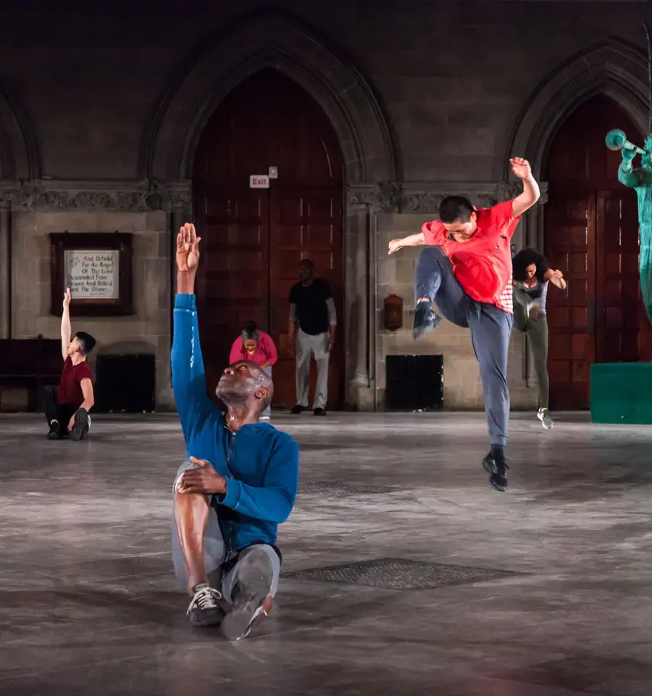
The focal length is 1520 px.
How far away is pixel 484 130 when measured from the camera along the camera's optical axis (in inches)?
753

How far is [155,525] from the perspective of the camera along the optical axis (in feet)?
24.3

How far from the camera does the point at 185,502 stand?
4.77m

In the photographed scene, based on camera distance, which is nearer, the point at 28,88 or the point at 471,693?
the point at 471,693

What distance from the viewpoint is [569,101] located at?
19094 mm

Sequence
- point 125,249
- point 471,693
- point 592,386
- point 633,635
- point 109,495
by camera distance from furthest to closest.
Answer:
point 125,249 → point 592,386 → point 109,495 → point 633,635 → point 471,693

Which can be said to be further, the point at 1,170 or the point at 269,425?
the point at 1,170

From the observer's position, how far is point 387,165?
62.4 feet

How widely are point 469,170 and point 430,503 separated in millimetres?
11188

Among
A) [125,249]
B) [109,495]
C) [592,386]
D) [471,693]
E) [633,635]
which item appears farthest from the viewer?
[125,249]

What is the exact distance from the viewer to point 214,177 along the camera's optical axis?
19.2 metres

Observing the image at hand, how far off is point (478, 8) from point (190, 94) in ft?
12.4

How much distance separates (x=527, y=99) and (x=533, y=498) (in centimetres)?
1131

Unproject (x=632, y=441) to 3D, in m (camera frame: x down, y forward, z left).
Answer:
(0.80, 13.09, -2.64)

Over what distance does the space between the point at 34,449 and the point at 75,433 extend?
996mm

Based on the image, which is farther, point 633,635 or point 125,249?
point 125,249

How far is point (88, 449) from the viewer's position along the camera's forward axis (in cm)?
1246

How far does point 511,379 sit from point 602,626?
14.5m

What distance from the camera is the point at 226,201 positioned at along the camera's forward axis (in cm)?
1930

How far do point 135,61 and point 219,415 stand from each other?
47.5 ft

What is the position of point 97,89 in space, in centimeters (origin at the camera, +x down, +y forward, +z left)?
(-321, 1884, 284)

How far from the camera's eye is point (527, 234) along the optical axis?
63.3ft

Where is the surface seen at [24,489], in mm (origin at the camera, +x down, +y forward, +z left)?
(850, 9148, 1820)
